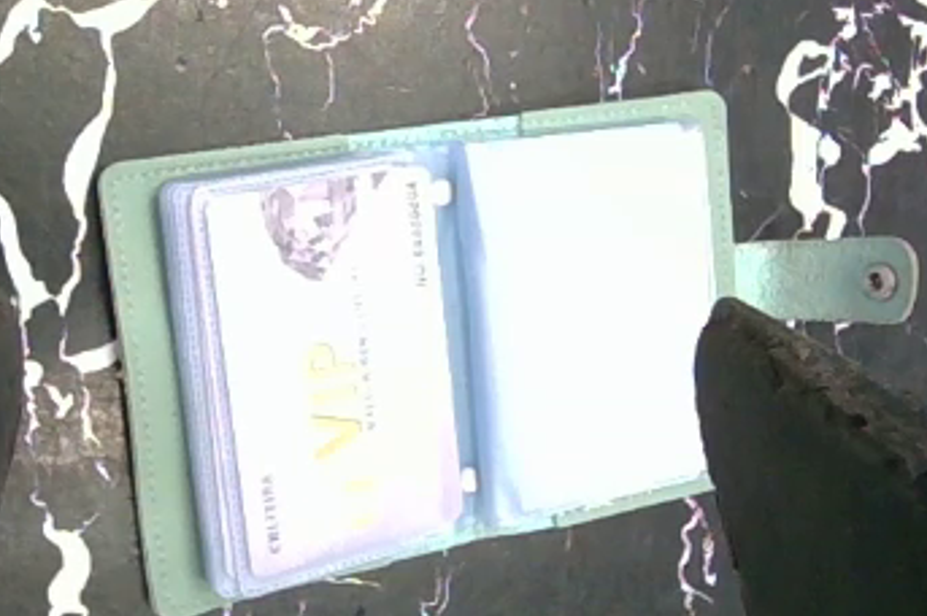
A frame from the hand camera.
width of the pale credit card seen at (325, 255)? 5.2 centimetres
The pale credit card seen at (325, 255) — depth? 26.0 centimetres
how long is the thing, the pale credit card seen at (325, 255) 8.7 centimetres
